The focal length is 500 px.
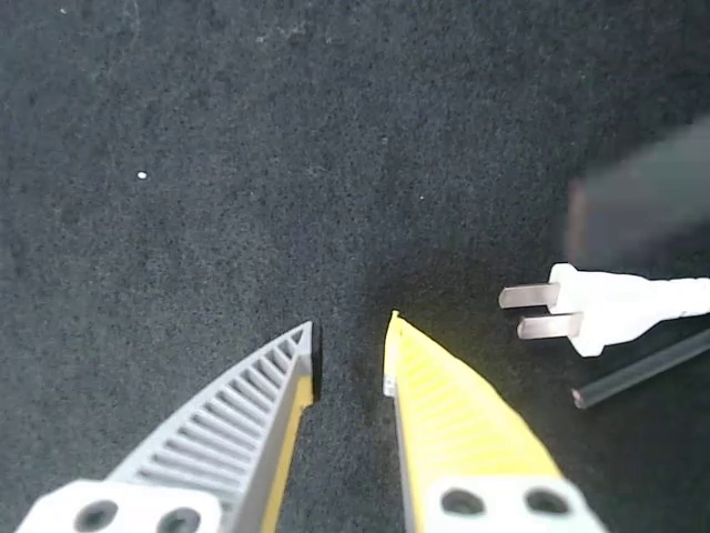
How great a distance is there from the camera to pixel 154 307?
0.148 metres

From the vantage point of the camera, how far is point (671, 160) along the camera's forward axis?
13.2cm

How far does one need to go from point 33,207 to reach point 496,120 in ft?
0.438

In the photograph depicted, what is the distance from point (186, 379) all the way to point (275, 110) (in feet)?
0.268

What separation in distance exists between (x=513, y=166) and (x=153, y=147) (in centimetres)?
9.9

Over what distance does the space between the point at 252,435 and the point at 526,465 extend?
45mm

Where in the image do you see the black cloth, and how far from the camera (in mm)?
(222,168), 142 mm

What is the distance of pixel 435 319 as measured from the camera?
0.140m

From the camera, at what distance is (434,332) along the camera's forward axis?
0.141 metres

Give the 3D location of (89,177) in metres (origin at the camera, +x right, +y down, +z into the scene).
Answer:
(-0.073, -0.024, 0.146)

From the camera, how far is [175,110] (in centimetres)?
14.1

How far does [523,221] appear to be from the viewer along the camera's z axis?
0.447 feet

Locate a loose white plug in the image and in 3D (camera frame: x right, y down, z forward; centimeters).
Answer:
(588,309), at (6.2, 1.2, 12.8)

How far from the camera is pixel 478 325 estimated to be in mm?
140

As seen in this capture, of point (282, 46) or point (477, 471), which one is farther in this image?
point (282, 46)

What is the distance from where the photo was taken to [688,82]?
13.0 centimetres

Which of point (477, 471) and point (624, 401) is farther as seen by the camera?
point (624, 401)

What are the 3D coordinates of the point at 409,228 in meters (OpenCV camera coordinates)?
(0.018, -0.009, 0.139)

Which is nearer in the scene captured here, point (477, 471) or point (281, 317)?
point (477, 471)
